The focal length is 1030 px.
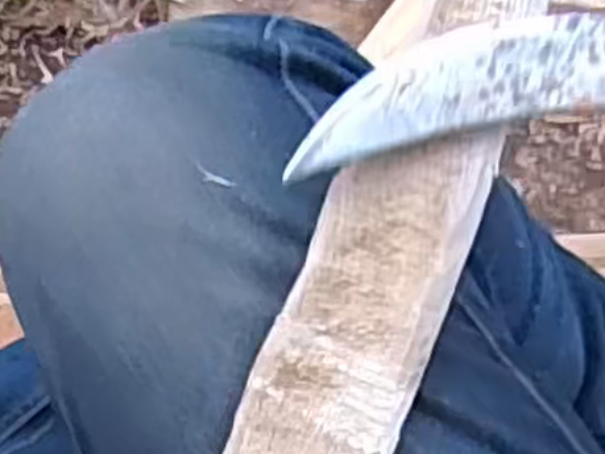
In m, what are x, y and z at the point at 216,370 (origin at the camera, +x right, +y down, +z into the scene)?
(-0.024, 0.040, 0.286)

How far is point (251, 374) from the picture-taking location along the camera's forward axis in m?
0.28

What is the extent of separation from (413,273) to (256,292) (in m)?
0.04

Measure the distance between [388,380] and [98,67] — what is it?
12.9 cm

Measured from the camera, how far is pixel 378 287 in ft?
0.90

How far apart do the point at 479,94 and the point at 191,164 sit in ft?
0.27

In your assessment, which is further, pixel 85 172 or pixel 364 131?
pixel 85 172

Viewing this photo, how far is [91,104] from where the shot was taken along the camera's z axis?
0.986ft

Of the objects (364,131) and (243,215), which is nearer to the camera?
(364,131)

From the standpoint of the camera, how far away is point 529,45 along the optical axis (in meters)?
0.26

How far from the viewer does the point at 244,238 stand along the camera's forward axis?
0.950 ft

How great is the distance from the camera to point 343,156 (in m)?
0.26

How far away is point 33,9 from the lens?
964mm

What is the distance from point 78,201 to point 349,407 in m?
0.10

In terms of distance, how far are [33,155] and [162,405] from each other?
85 millimetres

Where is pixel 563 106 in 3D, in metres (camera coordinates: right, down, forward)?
(0.063, -0.029, 0.259)

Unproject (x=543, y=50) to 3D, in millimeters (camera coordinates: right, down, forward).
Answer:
(58, -43, 261)

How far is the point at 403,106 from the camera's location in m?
0.26

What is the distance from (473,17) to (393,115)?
31mm

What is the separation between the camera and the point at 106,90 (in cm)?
30.3
